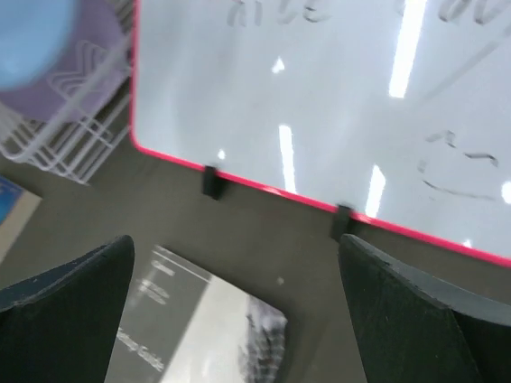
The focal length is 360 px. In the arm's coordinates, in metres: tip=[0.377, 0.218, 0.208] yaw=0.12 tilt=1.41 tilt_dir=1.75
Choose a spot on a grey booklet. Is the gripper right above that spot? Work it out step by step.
Grey booklet: pixel (199, 342)
Spot straight below the gripper: (319, 321)
Error right in the picture ≈ -0.109 m
Error up in the picture ≈ -0.013 m
Picture right, in the arm's axes = (cos(yaw), sin(yaw)) = (cos(0.12), sin(0.12)) = (0.993, 0.120)
Picture up, in the arm's axes = (-sin(yaw), cos(yaw)) = (-0.120, 0.993)
Move = error right * picture right + error up * picture up = -0.109 * (0.993, 0.120) + (-0.013) * (-0.120, 0.993) = (-0.107, -0.026) m
Target = tip + move = (0.377, 0.218) + (-0.107, -0.026) = (0.270, 0.192) m
Distance to move = sqrt((-0.107)^2 + (-0.026)^2) = 0.110 m
Lined up (within 0.02 m)? 0.110 >= 0.02, so no
